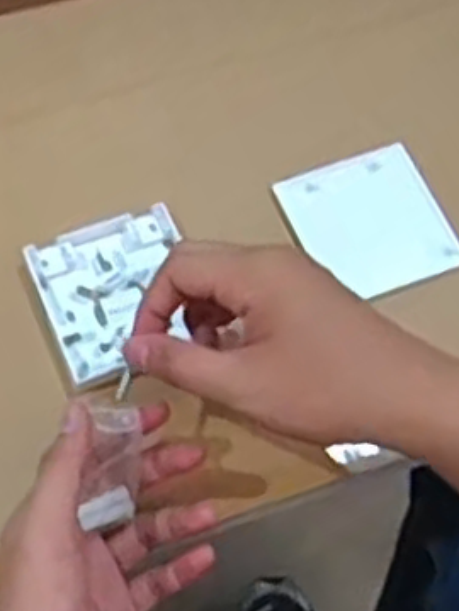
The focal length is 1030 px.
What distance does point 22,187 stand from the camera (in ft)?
2.02

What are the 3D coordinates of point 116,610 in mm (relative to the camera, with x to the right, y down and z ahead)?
(-54, 146, 484)

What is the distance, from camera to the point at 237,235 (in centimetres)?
60.3

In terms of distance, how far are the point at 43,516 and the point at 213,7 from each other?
32.2cm

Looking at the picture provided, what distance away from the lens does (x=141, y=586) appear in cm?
50.0

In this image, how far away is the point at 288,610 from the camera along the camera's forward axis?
1.16 metres

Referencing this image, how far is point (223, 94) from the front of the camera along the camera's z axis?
1.979 ft

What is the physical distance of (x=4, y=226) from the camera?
61.5 cm

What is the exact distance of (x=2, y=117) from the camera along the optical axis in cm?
61.8

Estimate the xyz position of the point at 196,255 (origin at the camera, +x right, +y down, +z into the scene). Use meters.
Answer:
(-0.016, -0.022, 0.465)

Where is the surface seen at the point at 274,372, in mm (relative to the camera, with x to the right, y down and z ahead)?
(19, 29, 448)

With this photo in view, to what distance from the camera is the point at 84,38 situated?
619 millimetres

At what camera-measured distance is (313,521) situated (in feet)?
3.86
